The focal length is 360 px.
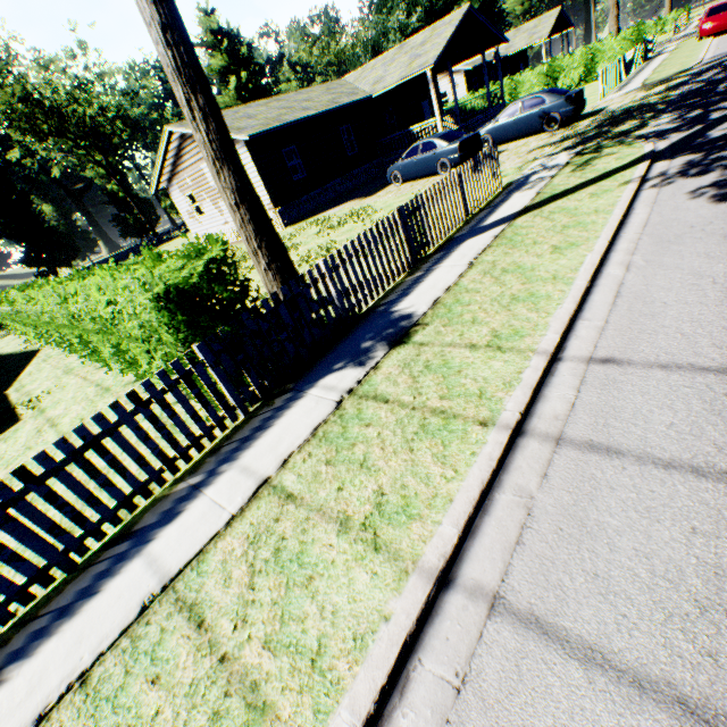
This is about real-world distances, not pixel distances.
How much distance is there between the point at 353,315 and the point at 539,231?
3.94m

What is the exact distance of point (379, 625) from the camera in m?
2.41

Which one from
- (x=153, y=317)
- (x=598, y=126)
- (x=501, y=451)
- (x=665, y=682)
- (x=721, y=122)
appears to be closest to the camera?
(x=665, y=682)

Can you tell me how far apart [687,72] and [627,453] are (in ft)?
75.7

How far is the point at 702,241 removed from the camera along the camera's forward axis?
499 centimetres

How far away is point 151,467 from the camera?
4.43 m

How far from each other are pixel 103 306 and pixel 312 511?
4.81 m

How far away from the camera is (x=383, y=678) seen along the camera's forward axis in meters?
2.18

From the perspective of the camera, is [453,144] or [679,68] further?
[679,68]

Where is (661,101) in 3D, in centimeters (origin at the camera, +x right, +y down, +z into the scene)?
(1070, -940, 1305)

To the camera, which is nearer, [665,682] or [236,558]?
[665,682]

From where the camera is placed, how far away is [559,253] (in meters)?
5.93

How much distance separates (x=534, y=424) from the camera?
11.4 feet

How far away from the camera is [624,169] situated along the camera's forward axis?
8.22 metres

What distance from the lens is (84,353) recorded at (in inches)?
365

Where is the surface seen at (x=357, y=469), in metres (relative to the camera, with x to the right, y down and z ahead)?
(-0.06, 1.06, 3.61)

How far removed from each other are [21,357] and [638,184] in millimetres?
22776

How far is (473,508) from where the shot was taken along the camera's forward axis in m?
2.88

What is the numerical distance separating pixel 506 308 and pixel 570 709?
4.23 meters

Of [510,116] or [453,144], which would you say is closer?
[453,144]

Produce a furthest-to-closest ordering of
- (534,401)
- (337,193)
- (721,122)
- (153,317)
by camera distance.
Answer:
1. (337,193)
2. (721,122)
3. (153,317)
4. (534,401)

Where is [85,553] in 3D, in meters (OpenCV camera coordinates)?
(-3.07, 2.10, 4.02)

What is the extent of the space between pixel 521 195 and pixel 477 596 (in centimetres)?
965
